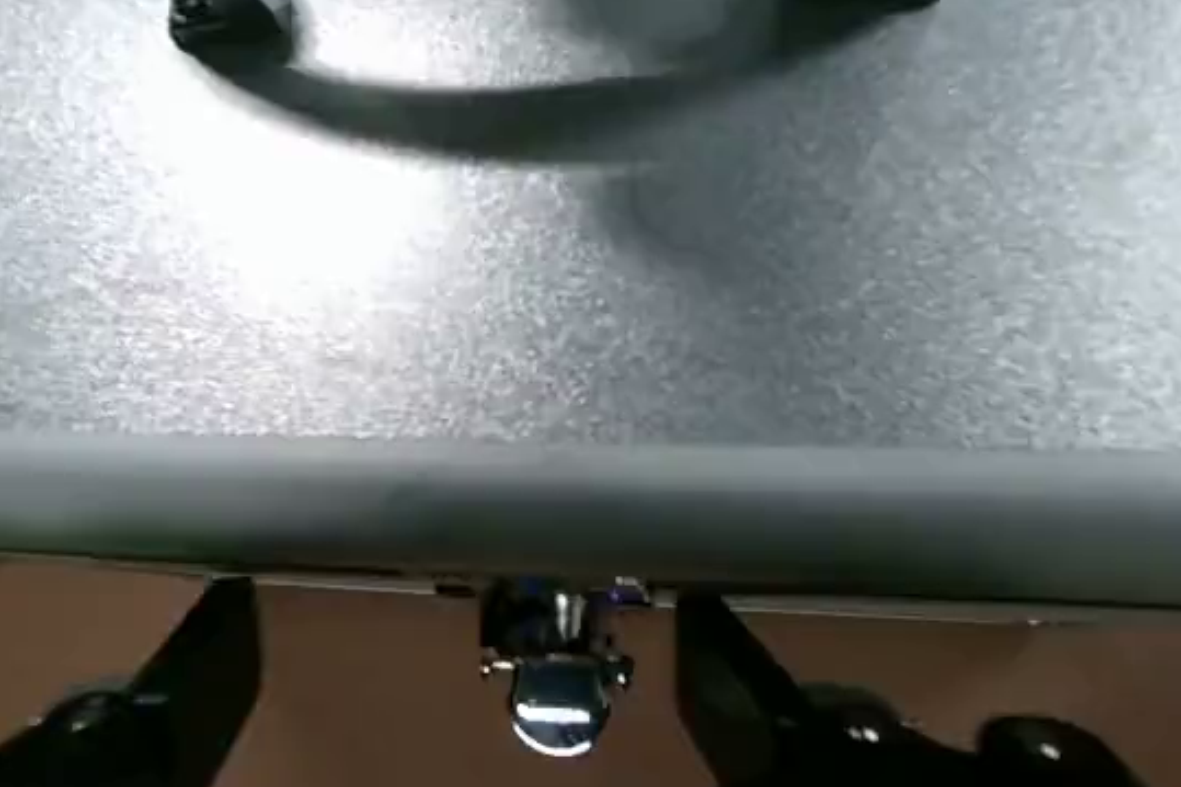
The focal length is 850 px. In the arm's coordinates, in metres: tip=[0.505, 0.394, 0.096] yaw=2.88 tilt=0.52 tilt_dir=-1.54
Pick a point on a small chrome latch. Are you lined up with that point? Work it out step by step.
Small chrome latch: pixel (559, 689)
Going straight down, the gripper lands at: (475, 596)
Offset right in the image: about 0.016 m
Offset up in the image: about -0.014 m
Image right, in the arm's axes = (cos(yaw), sin(yaw)) = (cos(2.88), sin(2.88)) = (-0.966, 0.259)
Image up, in the arm's axes = (-sin(yaw), cos(yaw)) = (-0.259, -0.966)
Move = offset right * image right + offset up * image up = 0.016 * (-0.966, 0.259) + (-0.014) * (-0.259, -0.966) = (-0.012, 0.018) m
New position = tip + move = (0.505, 0.394) + (-0.012, 0.018) = (0.493, 0.412) m
Distance to move = sqrt((-0.012)^2 + 0.018^2) = 0.022 m
Lined up (within 0.02 m)? 0.022 >= 0.02, so no
